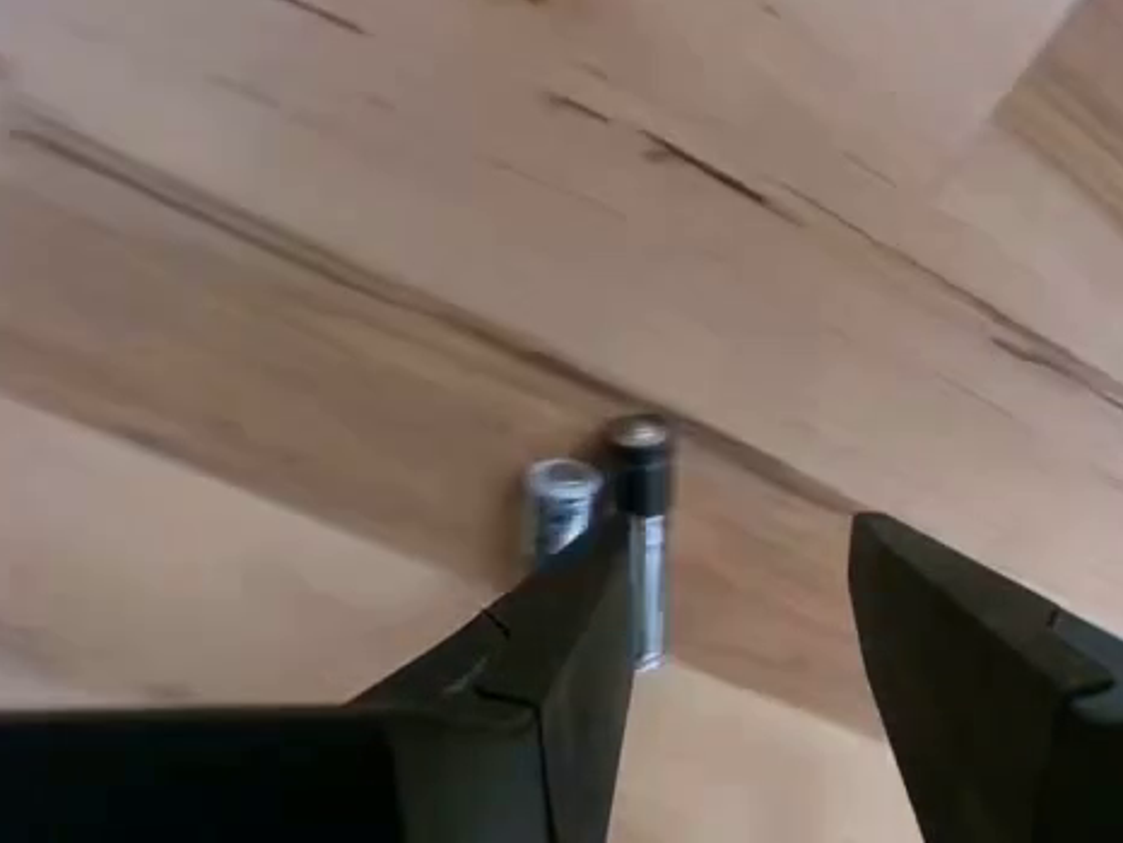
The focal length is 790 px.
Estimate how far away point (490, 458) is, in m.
0.120
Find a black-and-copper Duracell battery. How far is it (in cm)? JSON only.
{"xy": [642, 437], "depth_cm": 12.0}
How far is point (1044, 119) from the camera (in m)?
0.103
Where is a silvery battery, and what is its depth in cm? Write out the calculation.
Pixel: (560, 480)
Endpoints: (526, 511), (594, 511)
Size in the image = 594 - 526 = 68 px
Physical size ≈ 1.0 cm
Depth = focal length * physical size / size in the image = 790 * 1.0 / 68 = 11.6 cm
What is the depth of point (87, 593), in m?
0.124
